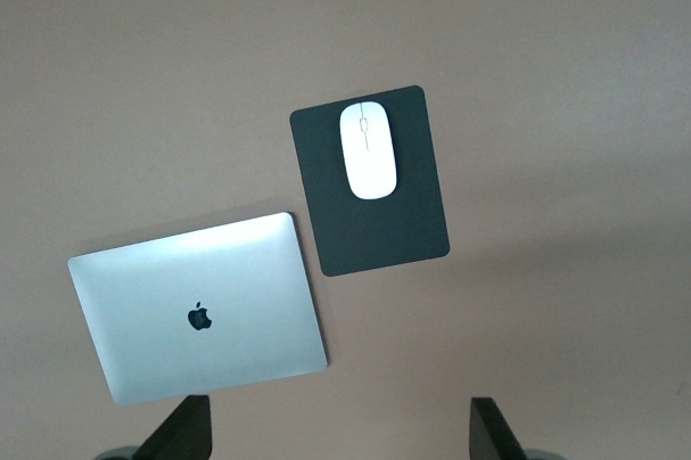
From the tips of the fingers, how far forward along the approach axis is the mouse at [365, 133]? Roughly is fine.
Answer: 36cm forward.
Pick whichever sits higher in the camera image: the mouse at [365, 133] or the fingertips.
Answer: The mouse at [365, 133].
